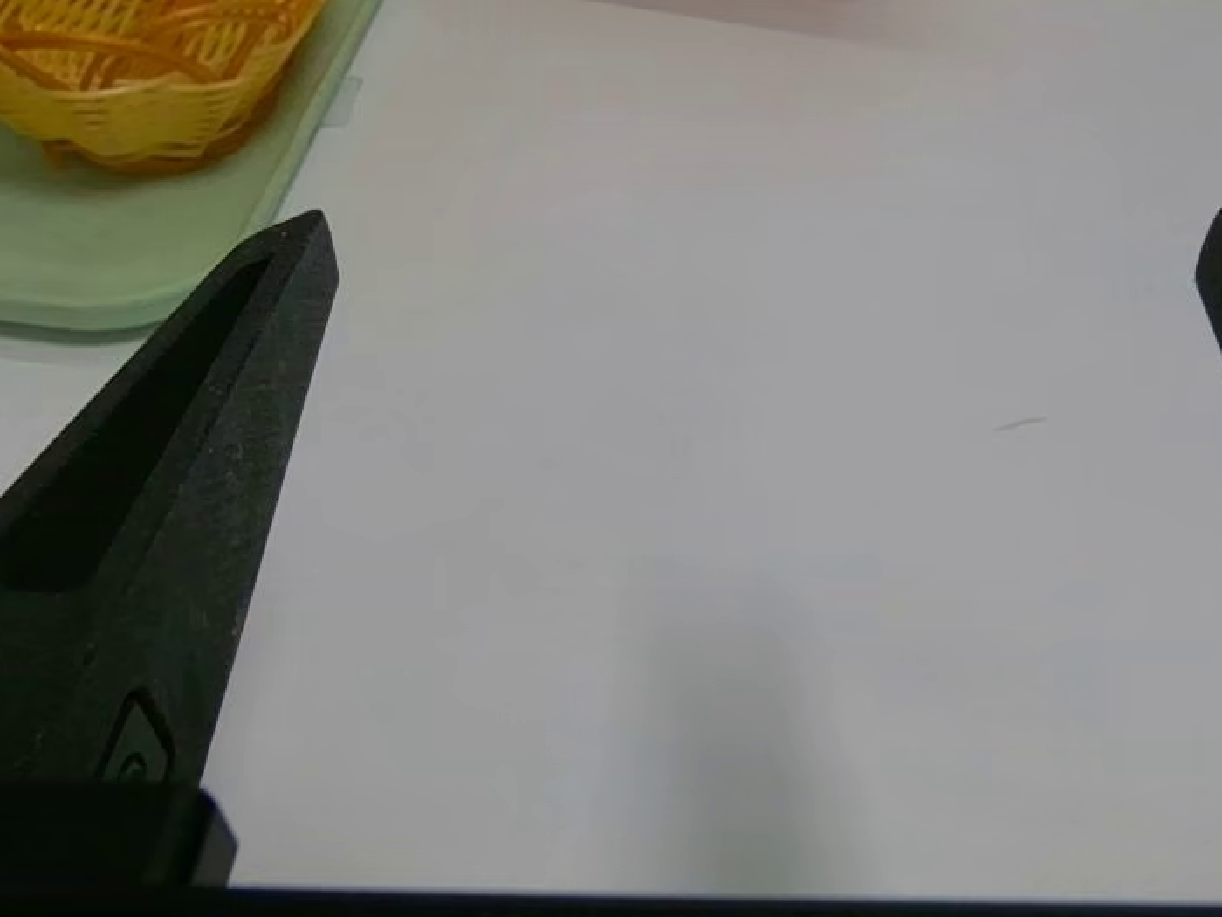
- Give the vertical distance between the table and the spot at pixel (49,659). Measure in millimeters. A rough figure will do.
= 124
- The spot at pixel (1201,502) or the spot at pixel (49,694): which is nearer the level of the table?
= spot at pixel (1201,502)
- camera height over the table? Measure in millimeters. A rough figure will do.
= 188
